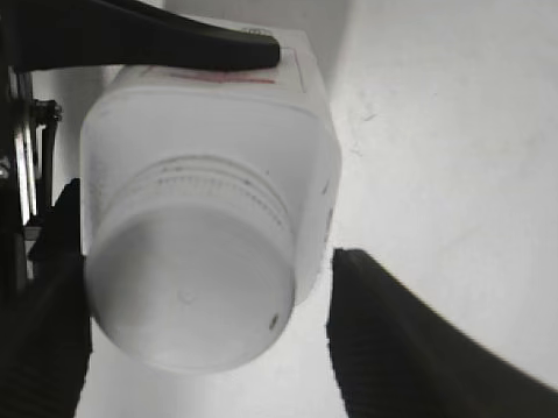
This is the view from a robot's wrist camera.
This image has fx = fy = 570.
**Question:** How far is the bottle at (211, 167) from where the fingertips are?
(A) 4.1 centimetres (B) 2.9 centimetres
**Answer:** B

